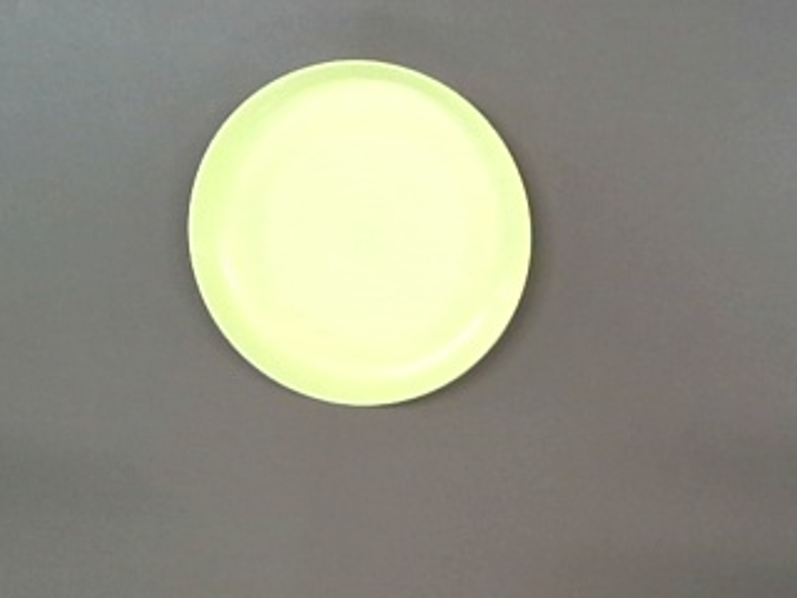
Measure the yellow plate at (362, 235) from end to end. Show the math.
Real size ≈ 18.7 cm
Edges: (359, 61), (359, 404)
Apparent size = 404 - 61 = 343 px
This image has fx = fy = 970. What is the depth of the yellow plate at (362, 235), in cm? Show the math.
Distance = focal length * real size / apparent size = 970 * 18.7 / 343 = 52.9 cm
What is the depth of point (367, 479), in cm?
56.5
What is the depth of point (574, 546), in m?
0.570
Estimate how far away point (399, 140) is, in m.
0.524
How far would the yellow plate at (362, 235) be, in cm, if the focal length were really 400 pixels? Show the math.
Distance = focal length * real size / apparent size = 400 * 18.7 / 343 = 21.8 cm
